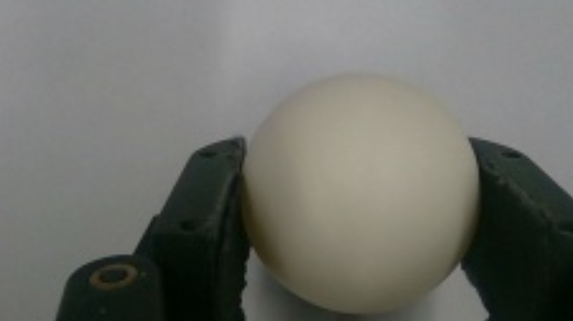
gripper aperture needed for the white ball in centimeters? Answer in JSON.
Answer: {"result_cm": 3.3}
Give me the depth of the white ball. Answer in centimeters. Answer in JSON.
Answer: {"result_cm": 7.2}
